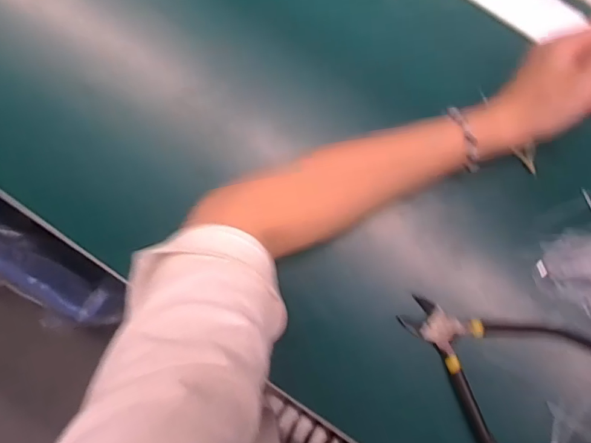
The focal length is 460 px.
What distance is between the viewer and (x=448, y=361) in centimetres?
34.0

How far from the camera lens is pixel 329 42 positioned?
0.656 meters

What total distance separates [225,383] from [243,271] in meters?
0.070

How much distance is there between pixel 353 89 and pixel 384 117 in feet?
0.199

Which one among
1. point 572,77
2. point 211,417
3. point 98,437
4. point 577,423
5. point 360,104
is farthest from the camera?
point 360,104

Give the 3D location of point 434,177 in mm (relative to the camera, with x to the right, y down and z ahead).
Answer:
(108, -34, 354)

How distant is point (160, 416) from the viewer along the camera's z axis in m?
0.181

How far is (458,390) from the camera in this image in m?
0.340

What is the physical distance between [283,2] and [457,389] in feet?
1.808

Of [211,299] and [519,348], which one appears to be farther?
[519,348]

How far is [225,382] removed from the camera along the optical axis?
210 millimetres

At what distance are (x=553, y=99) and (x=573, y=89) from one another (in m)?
0.014

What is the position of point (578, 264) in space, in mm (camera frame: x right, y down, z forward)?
(223, 34, 352)

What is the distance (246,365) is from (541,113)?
0.831ft

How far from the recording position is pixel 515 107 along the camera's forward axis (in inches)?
12.24

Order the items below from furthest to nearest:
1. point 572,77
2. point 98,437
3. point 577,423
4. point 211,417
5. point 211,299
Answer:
point 577,423 → point 572,77 → point 211,299 → point 211,417 → point 98,437

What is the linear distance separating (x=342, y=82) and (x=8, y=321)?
981 mm

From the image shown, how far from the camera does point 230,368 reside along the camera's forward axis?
21.7 centimetres

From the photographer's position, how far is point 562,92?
30.1 cm

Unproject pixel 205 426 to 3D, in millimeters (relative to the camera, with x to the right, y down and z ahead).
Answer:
(-37, 84, 190)

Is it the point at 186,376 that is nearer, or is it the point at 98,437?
the point at 98,437

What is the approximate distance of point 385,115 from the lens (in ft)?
2.185
